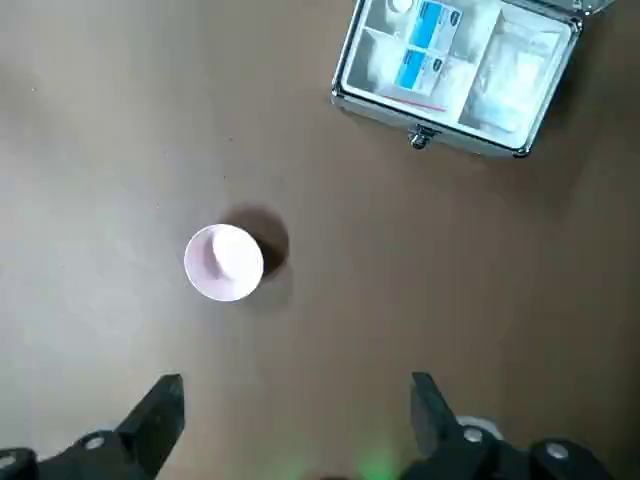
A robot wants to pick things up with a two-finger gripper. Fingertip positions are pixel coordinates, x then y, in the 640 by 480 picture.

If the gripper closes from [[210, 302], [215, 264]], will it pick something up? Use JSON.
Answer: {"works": true}

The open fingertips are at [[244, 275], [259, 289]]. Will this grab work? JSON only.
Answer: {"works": true}

